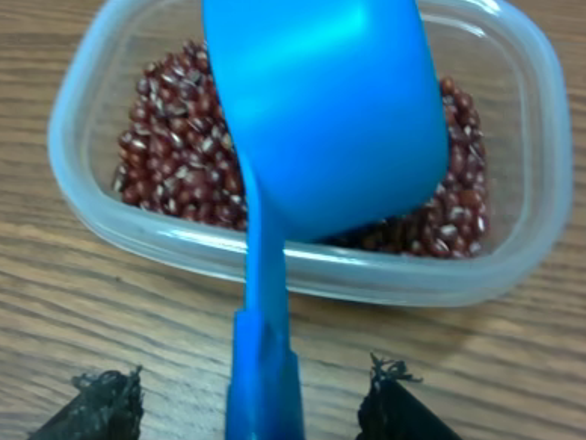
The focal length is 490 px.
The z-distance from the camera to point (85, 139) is 15.4 centimeters.
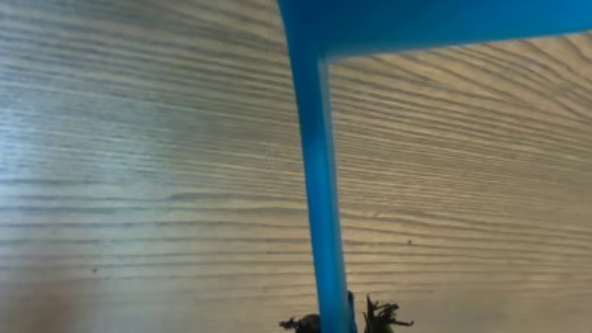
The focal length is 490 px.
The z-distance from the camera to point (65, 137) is 24.0 centimeters.
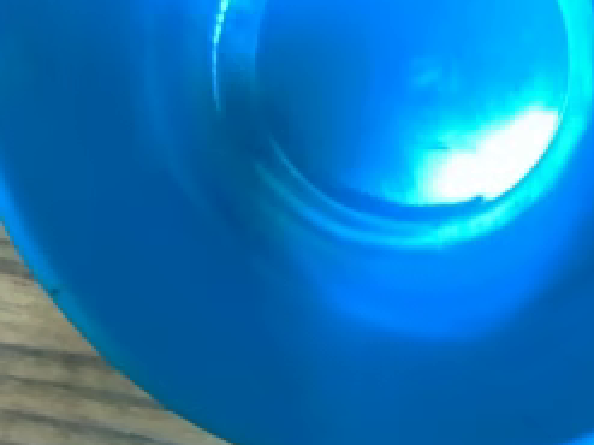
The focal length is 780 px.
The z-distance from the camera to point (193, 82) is 11.1 centimeters.
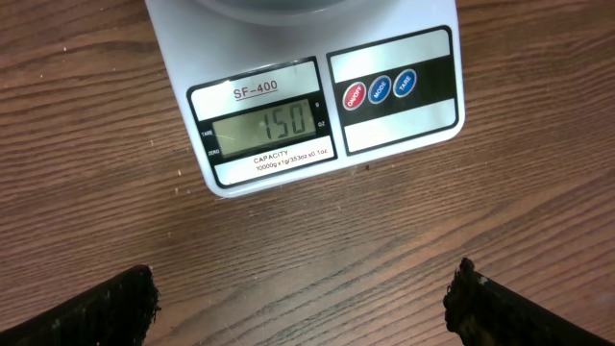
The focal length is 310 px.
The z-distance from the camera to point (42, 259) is 18.2 centimeters.
